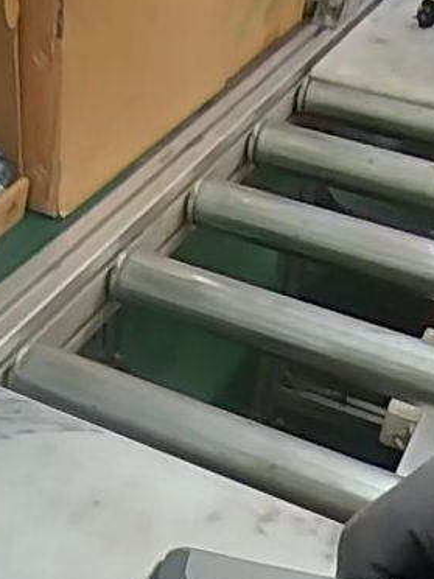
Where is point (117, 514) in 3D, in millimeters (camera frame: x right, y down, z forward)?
(-58, 130, 499)

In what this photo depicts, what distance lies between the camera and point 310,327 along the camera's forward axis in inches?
27.62

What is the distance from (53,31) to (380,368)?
0.350 metres

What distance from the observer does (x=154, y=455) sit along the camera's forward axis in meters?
0.541

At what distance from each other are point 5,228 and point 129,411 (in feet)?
0.669

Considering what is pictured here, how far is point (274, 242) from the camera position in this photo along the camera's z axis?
847 mm

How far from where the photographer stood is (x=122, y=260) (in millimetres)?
753

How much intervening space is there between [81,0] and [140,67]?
0.485ft

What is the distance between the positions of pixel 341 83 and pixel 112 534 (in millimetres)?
743

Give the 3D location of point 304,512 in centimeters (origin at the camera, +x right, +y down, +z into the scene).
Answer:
(5.1, 13.1, 50.8)

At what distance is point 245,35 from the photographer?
1.005 m

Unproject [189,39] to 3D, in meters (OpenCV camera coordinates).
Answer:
(-0.028, -0.234, 0.873)

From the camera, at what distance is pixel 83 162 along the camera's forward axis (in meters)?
0.858

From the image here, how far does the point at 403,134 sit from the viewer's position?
1.062 metres

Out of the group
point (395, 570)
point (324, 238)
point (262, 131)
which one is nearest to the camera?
point (395, 570)

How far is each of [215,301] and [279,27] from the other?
1.978 feet

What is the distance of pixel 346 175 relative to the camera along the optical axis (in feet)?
3.138

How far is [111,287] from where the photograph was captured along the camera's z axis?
2.468 feet

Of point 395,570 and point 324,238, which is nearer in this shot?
point 395,570

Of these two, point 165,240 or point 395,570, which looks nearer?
point 395,570

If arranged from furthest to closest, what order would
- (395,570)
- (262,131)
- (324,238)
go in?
(262,131)
(324,238)
(395,570)

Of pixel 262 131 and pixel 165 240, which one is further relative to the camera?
pixel 262 131

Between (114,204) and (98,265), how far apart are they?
75 mm
